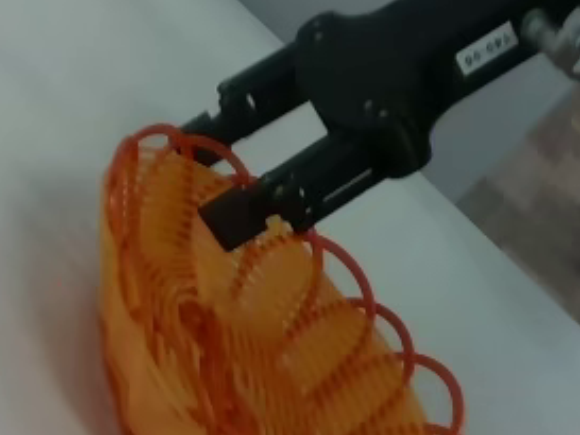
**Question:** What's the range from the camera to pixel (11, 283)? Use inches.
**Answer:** 15.5 inches

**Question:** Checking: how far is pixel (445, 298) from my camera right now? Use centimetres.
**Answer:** 65.3 centimetres

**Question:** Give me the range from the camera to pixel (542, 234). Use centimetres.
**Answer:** 327.5 centimetres

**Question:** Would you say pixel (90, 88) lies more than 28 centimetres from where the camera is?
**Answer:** Yes

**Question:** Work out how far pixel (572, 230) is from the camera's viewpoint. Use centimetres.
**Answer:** 349.9 centimetres

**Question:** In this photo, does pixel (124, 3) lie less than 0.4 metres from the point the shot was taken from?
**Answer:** No

